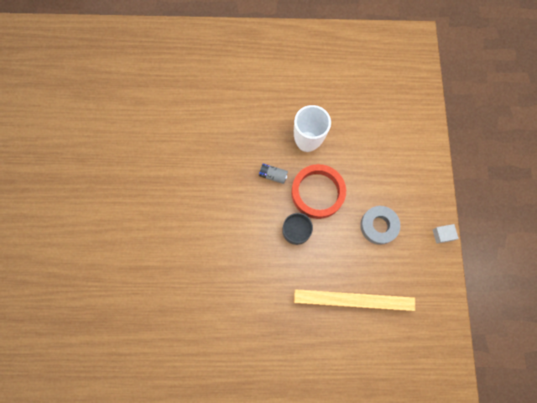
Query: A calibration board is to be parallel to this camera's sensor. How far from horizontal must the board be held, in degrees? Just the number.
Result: 15
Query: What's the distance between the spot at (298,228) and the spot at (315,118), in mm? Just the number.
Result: 207
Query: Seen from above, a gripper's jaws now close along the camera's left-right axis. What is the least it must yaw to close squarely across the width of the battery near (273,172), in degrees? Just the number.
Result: 76
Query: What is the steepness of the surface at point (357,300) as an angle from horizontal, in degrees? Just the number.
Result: 0
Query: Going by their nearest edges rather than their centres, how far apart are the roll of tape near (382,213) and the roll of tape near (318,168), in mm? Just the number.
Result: 44
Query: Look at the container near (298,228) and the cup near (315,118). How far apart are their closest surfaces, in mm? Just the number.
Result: 122
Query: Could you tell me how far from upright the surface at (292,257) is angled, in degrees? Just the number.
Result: 90
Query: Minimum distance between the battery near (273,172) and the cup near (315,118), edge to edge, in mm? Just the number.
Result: 50
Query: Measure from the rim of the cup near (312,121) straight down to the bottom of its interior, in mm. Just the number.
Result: 86
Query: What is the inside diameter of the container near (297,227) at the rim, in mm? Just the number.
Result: 51
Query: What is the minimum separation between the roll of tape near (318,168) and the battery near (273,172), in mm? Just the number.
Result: 14
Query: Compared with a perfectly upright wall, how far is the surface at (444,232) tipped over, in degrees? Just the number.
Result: 90
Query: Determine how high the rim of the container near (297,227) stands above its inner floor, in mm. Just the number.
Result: 24
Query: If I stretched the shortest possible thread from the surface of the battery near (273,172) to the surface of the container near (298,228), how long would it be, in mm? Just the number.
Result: 63
